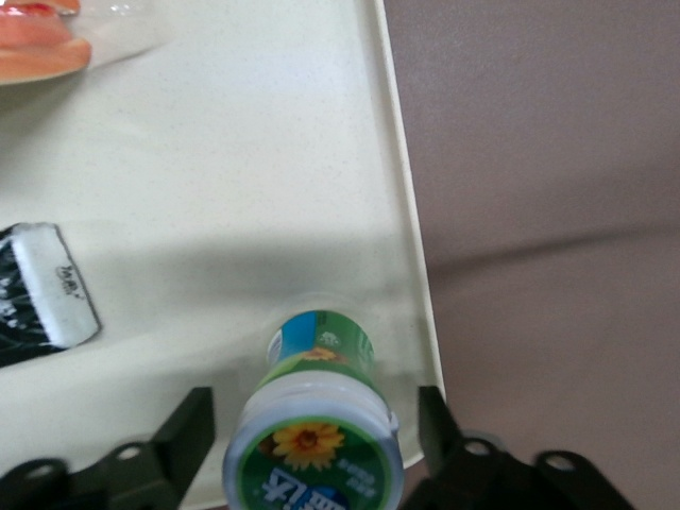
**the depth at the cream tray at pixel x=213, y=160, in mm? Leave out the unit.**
181

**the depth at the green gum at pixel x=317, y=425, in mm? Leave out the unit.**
114

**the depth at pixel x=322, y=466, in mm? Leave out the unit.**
117

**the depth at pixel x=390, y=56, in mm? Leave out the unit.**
176

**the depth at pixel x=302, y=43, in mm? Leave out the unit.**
172

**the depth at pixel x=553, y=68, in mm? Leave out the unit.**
181

